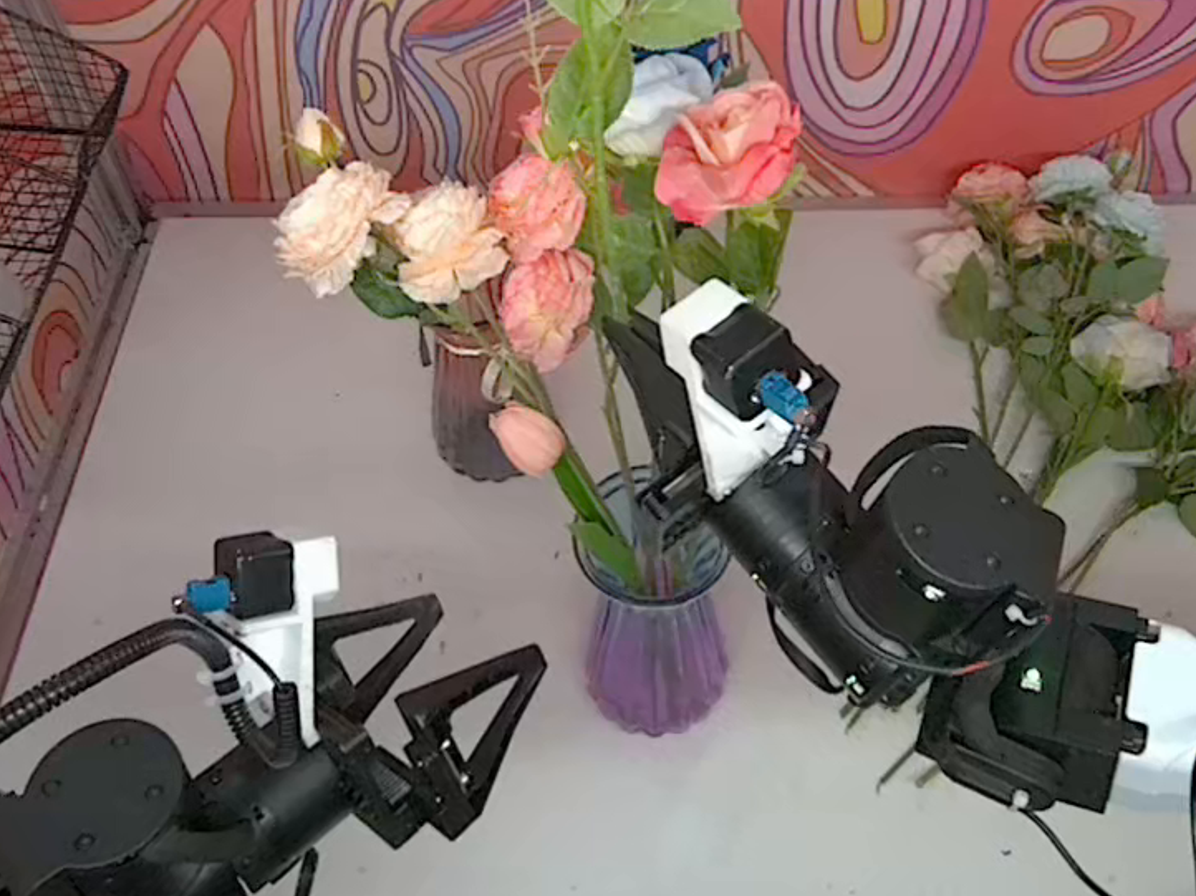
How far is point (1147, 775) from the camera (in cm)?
46.7
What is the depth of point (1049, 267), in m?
1.145
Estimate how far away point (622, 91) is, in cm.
49.6
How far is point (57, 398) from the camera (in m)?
1.134
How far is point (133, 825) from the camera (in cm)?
44.2
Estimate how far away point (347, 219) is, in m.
0.630
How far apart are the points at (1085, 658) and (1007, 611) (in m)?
0.077
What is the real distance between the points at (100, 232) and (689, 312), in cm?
95.6
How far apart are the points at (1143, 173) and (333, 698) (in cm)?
103.2
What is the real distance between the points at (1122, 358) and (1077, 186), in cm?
19.1
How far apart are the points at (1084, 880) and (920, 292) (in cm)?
72.2
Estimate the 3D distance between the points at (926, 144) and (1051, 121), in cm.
12.3
